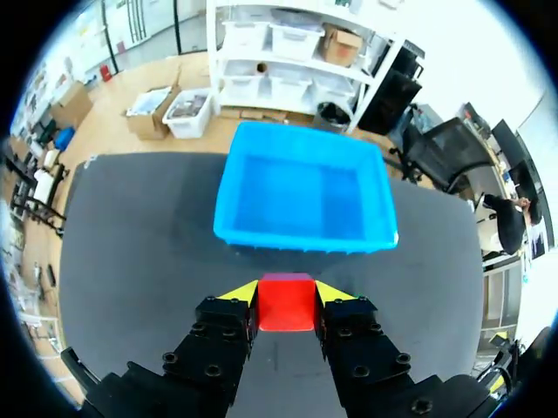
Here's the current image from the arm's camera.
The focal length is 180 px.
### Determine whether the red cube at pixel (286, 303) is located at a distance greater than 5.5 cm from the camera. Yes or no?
yes

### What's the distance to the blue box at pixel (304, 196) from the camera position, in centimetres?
29.0 cm

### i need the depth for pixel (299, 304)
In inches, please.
4.0 in

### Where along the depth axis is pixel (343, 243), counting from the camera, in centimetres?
19.7 cm

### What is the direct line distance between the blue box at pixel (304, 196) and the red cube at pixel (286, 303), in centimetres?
20.6 cm

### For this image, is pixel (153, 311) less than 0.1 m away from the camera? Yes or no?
no

